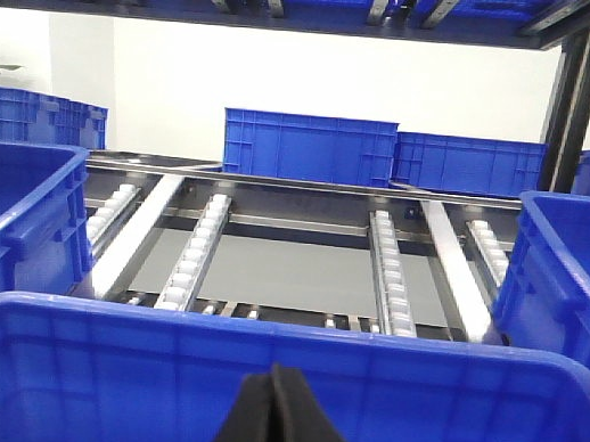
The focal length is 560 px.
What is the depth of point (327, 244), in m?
0.98
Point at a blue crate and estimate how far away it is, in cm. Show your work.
Location: (337, 150)
Opposite edges: (225, 141), (393, 155)
Size in pixels = √((393 - 225)² + (155 - 141)²) = 169 px
True size ≈ 37.6 cm
Distance from the camera = focal length · true size / size in pixels = 560 · 37.6 / 169 = 124.6 cm
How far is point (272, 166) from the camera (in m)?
1.27
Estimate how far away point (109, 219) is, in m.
0.87
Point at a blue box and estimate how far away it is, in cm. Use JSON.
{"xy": [26, 198], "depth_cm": 54.1}
